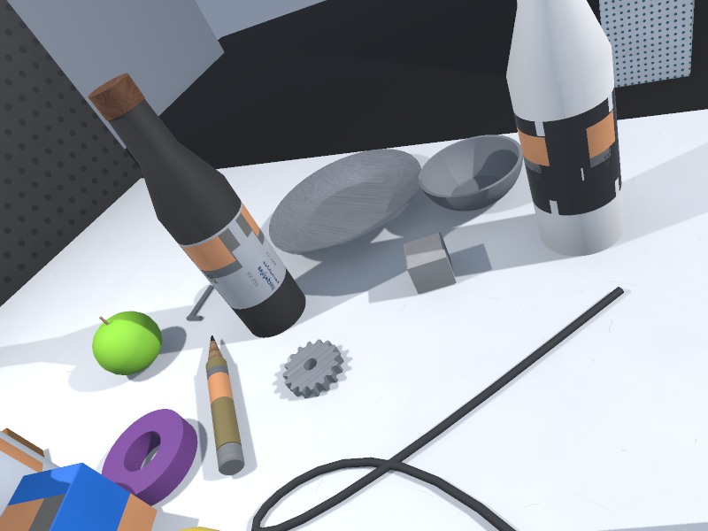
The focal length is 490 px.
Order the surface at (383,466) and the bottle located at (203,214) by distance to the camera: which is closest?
The surface at (383,466).
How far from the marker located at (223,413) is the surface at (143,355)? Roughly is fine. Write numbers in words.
Thirteen centimetres.
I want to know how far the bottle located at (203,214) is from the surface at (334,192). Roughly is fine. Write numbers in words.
Twenty-four centimetres.
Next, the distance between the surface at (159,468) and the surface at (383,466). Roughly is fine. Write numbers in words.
Seventeen centimetres.
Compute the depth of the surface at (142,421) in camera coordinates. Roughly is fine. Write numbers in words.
Thirty-nine centimetres.
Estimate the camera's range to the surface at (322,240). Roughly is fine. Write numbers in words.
Fifty-one centimetres.
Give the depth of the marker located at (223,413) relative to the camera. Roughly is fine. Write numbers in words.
Thirty-seven centimetres.
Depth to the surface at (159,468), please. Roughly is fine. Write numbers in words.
Thirty-five centimetres.
